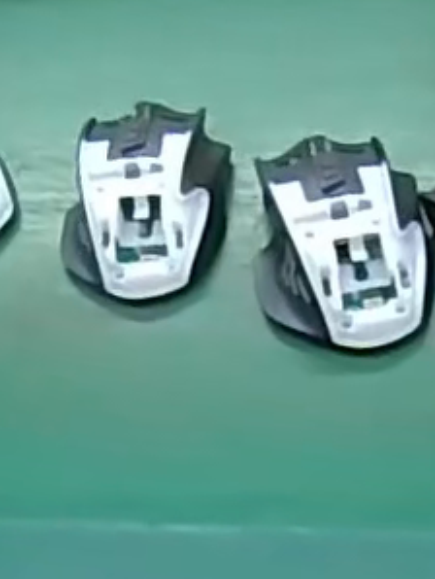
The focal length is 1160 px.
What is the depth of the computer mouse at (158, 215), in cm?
54.1
